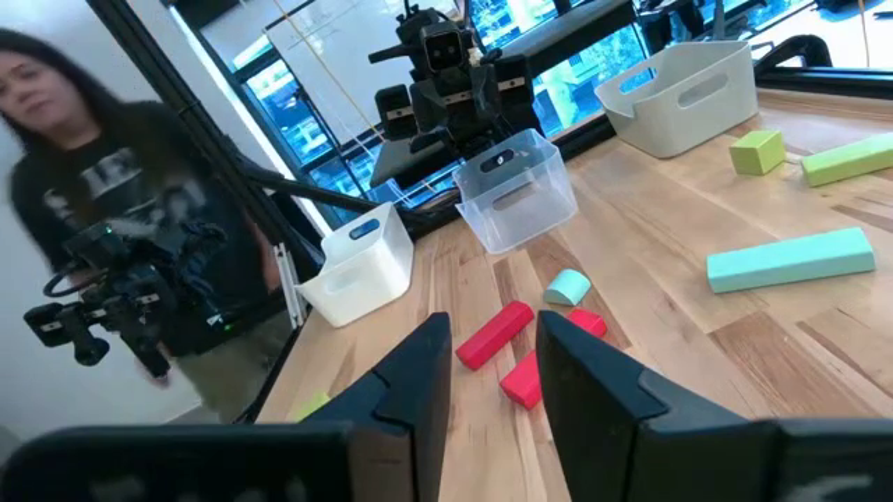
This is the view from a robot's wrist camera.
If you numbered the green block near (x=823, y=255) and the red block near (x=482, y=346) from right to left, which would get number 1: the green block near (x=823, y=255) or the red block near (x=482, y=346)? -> the green block
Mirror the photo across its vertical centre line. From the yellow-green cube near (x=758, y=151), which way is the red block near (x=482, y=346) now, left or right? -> right
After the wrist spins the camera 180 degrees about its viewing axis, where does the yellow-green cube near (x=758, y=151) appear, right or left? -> left
